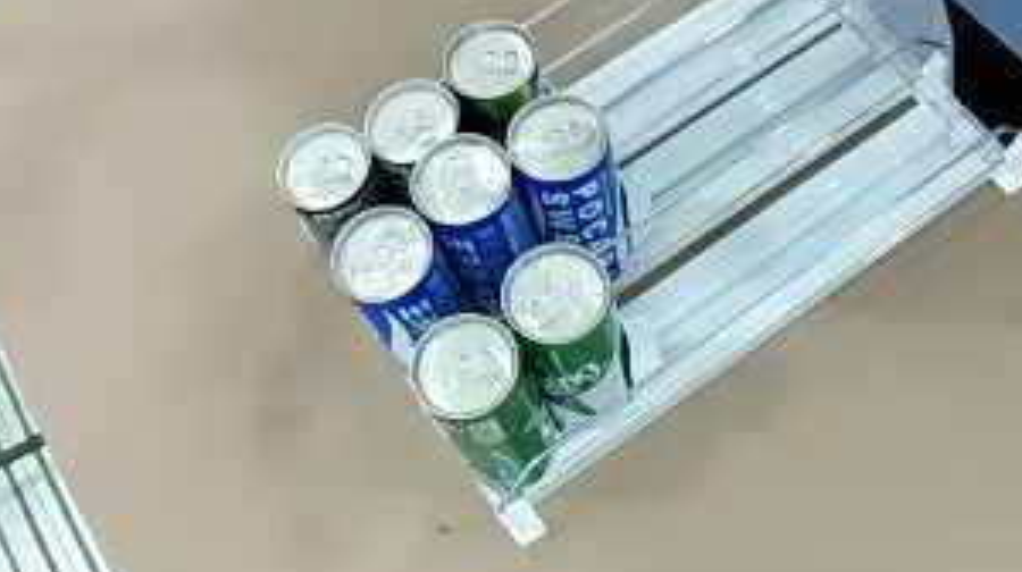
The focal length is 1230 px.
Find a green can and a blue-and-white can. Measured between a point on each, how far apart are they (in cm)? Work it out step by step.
Green can: at (560, 304), depth ≈ 57.1 cm
Blue-and-white can: at (461, 185), depth ≈ 59.7 cm
Gap across the image ≈ 7.9 cm
Depth gap = 59.7 − 57.1 = 2.6 cm
Straight-line distance = √(gap across the image² + depth gap²) = √(7.9² + 2.6²) = 8.3 cm
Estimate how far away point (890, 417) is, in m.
0.69
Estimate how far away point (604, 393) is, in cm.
64.9
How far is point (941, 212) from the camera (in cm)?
73.1
